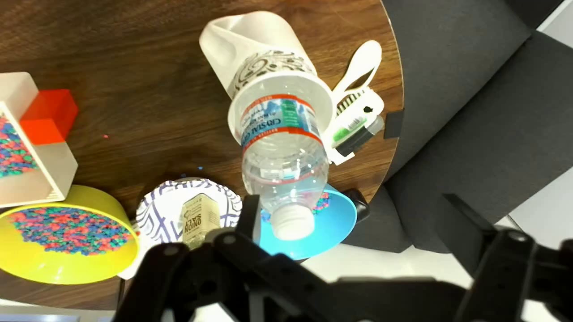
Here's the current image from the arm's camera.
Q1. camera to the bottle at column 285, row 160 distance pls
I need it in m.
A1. 0.219 m.

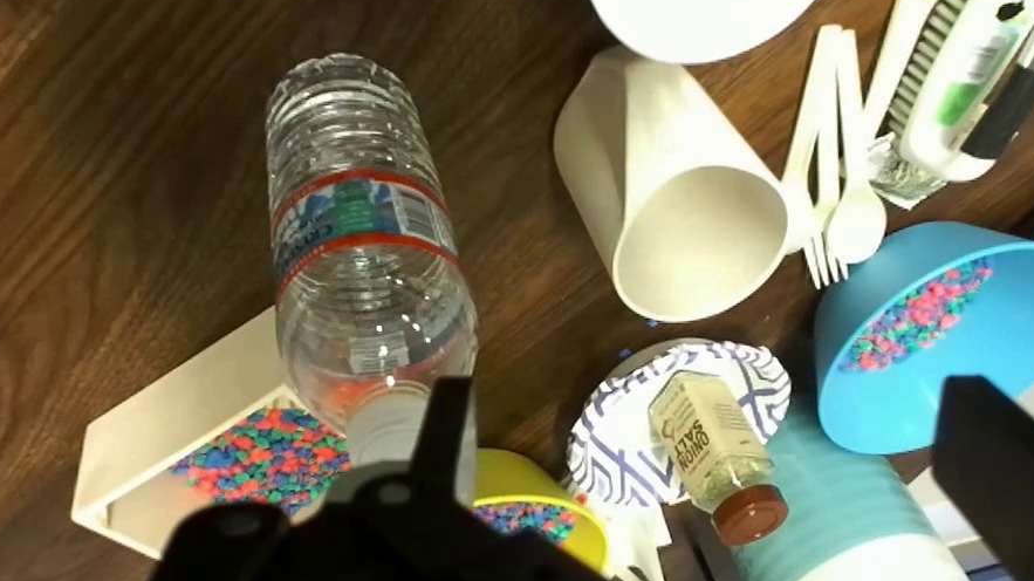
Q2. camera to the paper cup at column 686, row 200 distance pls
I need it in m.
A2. 0.390 m.

